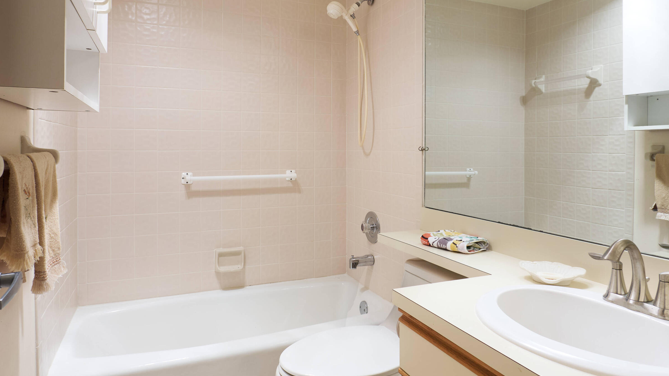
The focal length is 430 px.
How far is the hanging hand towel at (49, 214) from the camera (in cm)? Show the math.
Edge pixels: (44, 151), (49, 291)
Physical size ≈ 38.3 cm
Size in the image = √((49 - 44)² + (291 - 151)²) = 140 px
Distance from the camera = focal length × physical size / size in the image = 430 × 38.3 / 140 = 117.6 cm
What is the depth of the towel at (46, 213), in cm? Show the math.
Edge pixels: (44, 151), (48, 291)
Physical size ≈ 38.4 cm
Size in the image = √((48 - 44)² + (291 - 151)²) = 140 px
Distance from the camera = focal length × physical size / size in the image = 430 × 38.4 / 140 = 117.9 cm
